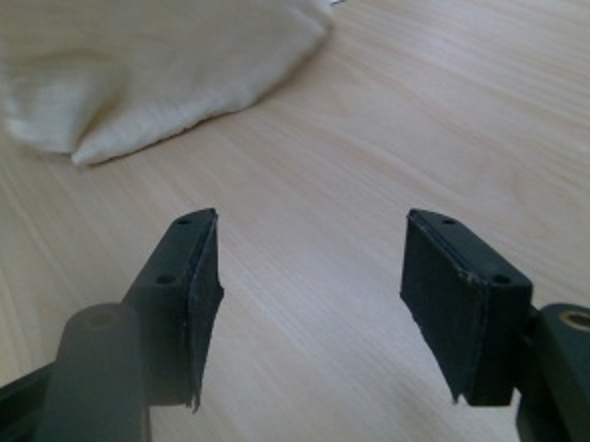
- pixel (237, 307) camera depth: 6.6 inches.
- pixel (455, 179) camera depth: 7.2 inches.
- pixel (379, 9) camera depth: 10.4 inches.
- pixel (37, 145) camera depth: 9.9 inches.
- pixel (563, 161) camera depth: 7.0 inches.
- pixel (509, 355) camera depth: 2.8 inches.
